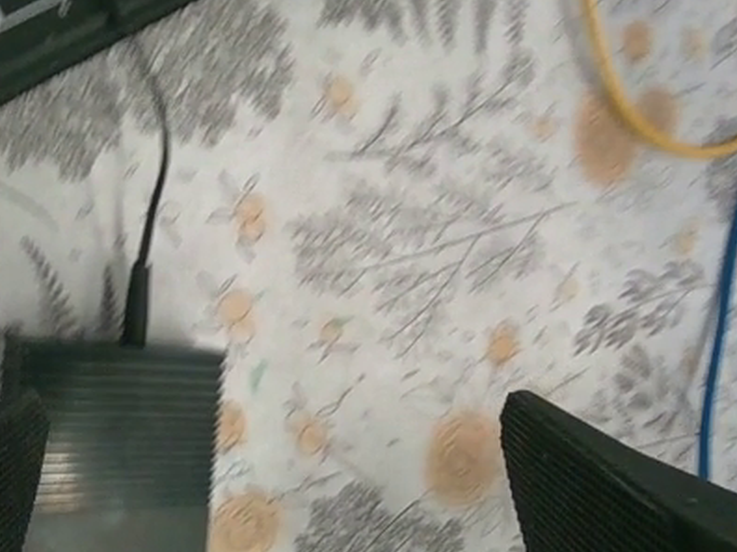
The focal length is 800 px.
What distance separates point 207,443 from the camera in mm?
253

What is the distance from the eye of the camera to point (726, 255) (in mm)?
457

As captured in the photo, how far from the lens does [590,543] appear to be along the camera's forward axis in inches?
4.28

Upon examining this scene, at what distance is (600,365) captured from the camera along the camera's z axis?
15.78 inches

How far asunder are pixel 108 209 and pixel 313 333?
92mm

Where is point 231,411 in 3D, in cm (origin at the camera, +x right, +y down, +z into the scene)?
(-5.1, 5.0, 28.8)

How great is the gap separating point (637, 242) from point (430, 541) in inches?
7.27

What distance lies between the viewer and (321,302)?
1.019 ft

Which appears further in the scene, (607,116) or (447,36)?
(607,116)

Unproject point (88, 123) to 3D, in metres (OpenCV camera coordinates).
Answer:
(-0.093, -0.051, 0.259)

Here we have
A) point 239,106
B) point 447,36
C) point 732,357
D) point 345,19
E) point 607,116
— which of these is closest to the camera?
point 239,106

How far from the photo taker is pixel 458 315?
1.148 feet

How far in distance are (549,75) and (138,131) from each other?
0.202 metres

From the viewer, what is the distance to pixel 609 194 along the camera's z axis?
1.327ft

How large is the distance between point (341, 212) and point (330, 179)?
0.045ft

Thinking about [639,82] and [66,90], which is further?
[639,82]

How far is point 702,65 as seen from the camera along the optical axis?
0.446m

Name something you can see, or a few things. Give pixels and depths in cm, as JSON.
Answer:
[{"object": "thin black lead", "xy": [151, 196], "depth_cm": 27.1}]
